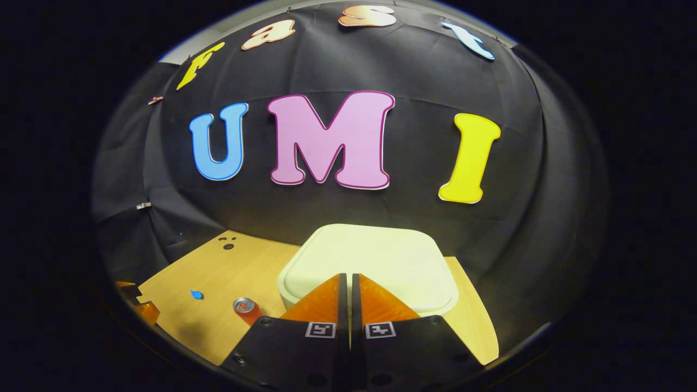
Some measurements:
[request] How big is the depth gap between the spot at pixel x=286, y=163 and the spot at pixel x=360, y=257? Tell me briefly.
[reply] Something like 10.1 inches.
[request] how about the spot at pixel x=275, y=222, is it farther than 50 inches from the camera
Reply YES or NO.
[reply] NO
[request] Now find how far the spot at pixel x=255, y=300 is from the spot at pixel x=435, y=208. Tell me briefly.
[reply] About 24.4 inches apart.
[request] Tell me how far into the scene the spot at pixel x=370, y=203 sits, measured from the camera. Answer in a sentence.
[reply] That's 19.7 inches.
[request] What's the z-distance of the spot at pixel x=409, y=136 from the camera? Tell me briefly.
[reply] Estimated at 15.4 inches.
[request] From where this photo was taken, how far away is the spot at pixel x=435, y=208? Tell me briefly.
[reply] Somewhere near 18.6 inches.
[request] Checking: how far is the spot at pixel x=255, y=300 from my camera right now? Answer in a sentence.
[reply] The depth is 15.0 inches.
